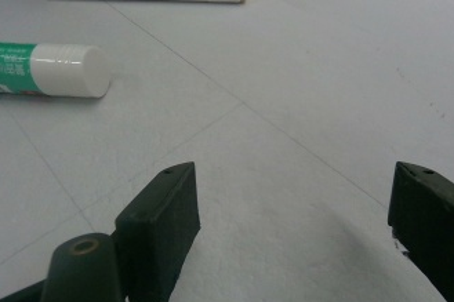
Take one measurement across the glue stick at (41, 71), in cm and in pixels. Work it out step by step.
Physical size ≈ 2.4 cm
Endpoints: (41, 94), (43, 45)
Apparent size = √((43 − 41)² + (94 − 45)²) = 49 px
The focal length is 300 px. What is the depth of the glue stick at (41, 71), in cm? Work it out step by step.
Distance from the camera = focal length × physical size / apparent size = 300 × 2.4 / 49 = 14.7 cm
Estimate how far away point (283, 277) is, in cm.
10.9
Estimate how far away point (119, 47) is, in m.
0.19
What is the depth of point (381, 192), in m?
0.13
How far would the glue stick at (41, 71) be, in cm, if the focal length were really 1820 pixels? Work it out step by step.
Distance from the camera = focal length × physical size / apparent size = 1820 × 2.4 / 49 = 89.1 cm
